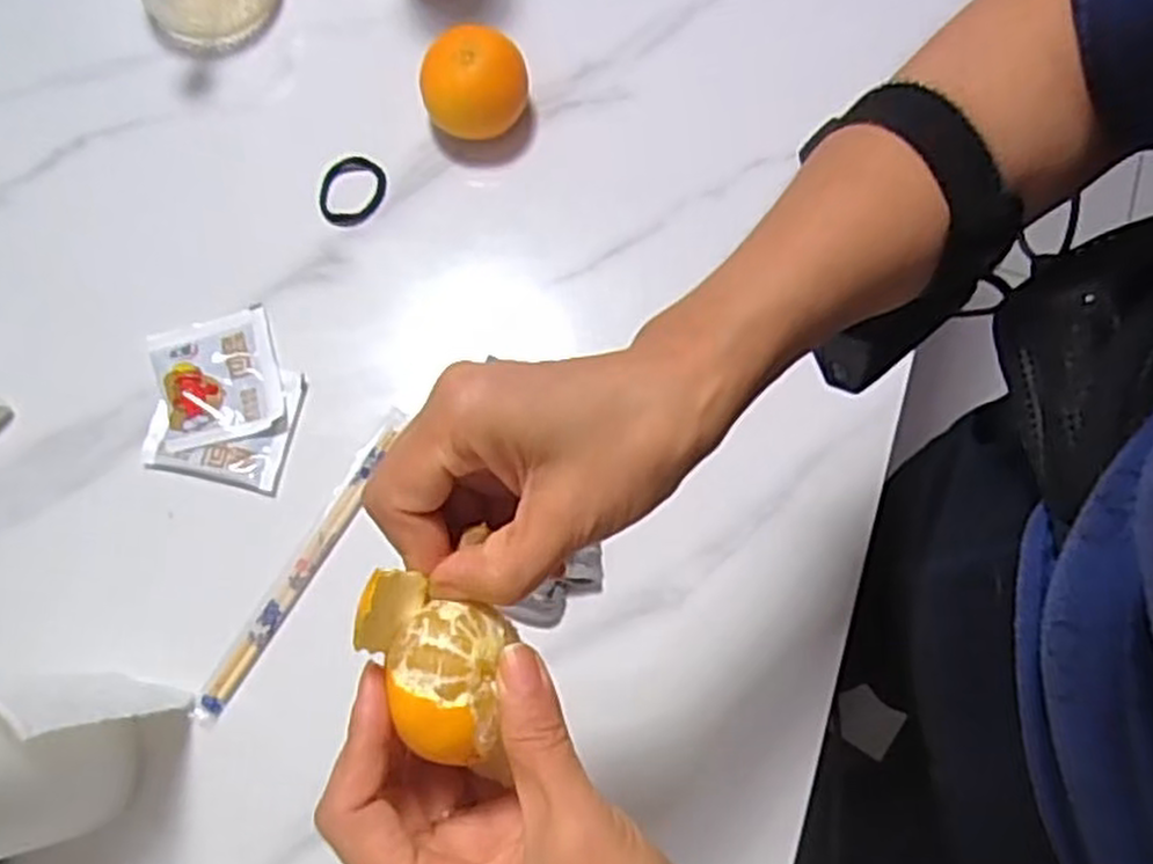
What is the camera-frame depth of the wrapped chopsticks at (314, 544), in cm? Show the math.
Edges: (404, 415), (205, 714)
Real span across the view ≈ 21.7 cm
Apparent span = sqrt((404 - 205)^2 + (714 - 415)^2) = 359 px
Focal length ≈ 870 px
Depth = focal length * real span / apparent span = 870 * 21.7 / 359 = 52.6 cm
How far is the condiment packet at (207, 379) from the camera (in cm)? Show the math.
Edges: (160, 392), (279, 366)
Real span across the view ≈ 7.7 cm
Apparent span = sqrt((279 - 160)^2 + (392 - 366)^2) = 122 px
Depth = focal length * real span / apparent span = 870 * 7.7 / 122 = 54.9 cm
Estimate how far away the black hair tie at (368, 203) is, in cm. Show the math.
Edges: (353, 155), (353, 227)
Real span across the view ≈ 4.8 cm
Apparent span = 227 - 155 = 72 px
Depth = focal length * real span / apparent span = 870 * 4.8 / 72 = 58.0 cm
